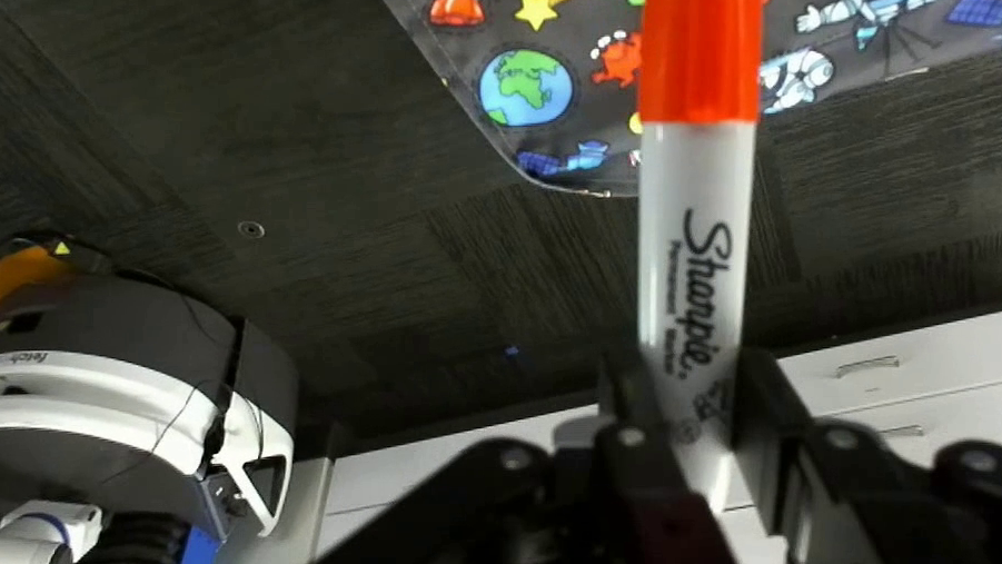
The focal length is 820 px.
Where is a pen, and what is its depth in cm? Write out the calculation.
Pixel: (697, 195)
Edges: (639, 209), (751, 214)
Span in the image = sqrt((751 - 639)^2 + (214 - 209)^2) = 112 px
True span ≈ 2.1 cm
Depth = focal length * true span / span in the image = 820 * 2.1 / 112 = 15.4 cm
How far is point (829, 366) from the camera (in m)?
1.73
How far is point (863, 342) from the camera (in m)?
1.72
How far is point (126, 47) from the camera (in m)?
0.35
